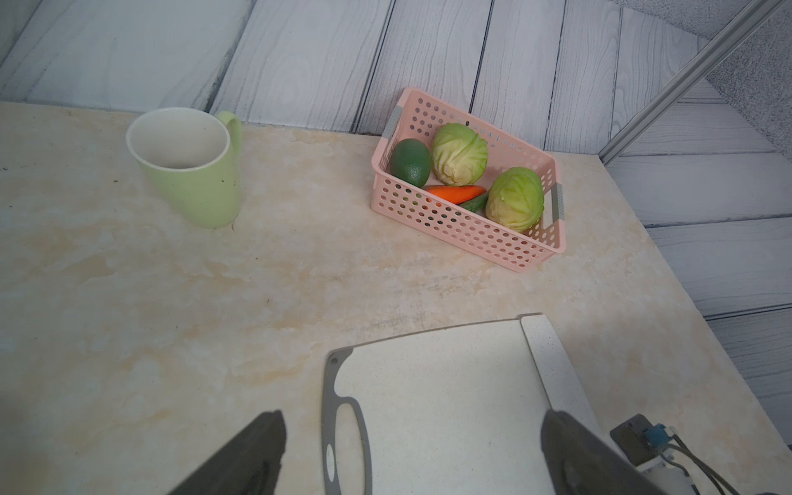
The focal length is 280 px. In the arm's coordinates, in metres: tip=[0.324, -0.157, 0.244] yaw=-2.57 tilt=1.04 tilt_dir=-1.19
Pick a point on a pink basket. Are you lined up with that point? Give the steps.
Pink basket: pixel (405, 203)
Going straight down, the gripper lands at: (336, 430)
Offset right in the picture ~ 0.059 m
Offset up in the picture ~ 0.252 m
Picture right, in the arm's axes = (cos(yaw), sin(yaw)) = (cos(-2.57), sin(-2.57)) = (-0.841, -0.541)
Picture up, in the arm's axes = (-sin(yaw), cos(yaw)) = (0.541, -0.841)
Move = offset right * picture right + offset up * picture up = 0.059 * (-0.841, -0.541) + 0.252 * (0.541, -0.841) = (0.087, -0.244) m
Goal = tip + move = (0.324, -0.157) + (0.087, -0.244) = (0.411, -0.401) m
Distance to move = sqrt(0.087**2 + (-0.244)**2) = 0.259 m
Lined up (within 0.02 m)? 0.259 >= 0.02, so no
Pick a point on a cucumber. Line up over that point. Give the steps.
Cucumber: pixel (477, 203)
Going straight down, the gripper lands at: (336, 430)
Offset right in the picture ~ 0.191 m
Offset up in the picture ~ 0.305 m
Picture right, in the arm's axes = (cos(yaw), sin(yaw)) = (cos(-2.57), sin(-2.57)) = (-0.841, -0.541)
Picture up, in the arm's axes = (-sin(yaw), cos(yaw)) = (0.541, -0.841)
Move = offset right * picture right + offset up * picture up = 0.191 * (-0.841, -0.541) + 0.305 * (0.541, -0.841) = (0.004, -0.360) m
Goal = tip + move = (0.324, -0.157) + (0.004, -0.360) = (0.328, -0.517) m
Distance to move = sqrt(0.004**2 + (-0.360)**2) = 0.360 m
Lined up already (within 0.02 m)? 0.360 >= 0.02, so no
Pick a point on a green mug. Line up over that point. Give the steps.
Green mug: pixel (185, 145)
Going straight down, the gripper lands at: (336, 430)
Offset right in the picture ~ -0.193 m
Offset up in the picture ~ 0.241 m
Picture right, in the arm's axes = (cos(yaw), sin(yaw)) = (cos(-2.57), sin(-2.57)) = (-0.841, -0.541)
Picture up, in the arm's axes = (-sin(yaw), cos(yaw)) = (0.541, -0.841)
Move = offset right * picture right + offset up * picture up = -0.193 * (-0.841, -0.541) + 0.241 * (0.541, -0.841) = (0.293, -0.098) m
Goal = tip + move = (0.324, -0.157) + (0.293, -0.098) = (0.617, -0.255) m
Distance to move = sqrt(0.293**2 + (-0.098)**2) = 0.309 m
Lined up already (within 0.02 m)? 0.309 >= 0.02, so no
